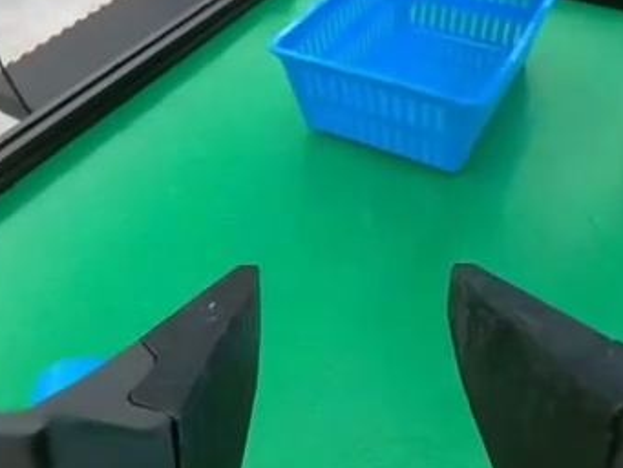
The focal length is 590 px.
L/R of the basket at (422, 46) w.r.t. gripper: Right
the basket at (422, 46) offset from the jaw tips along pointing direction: 29.7 cm
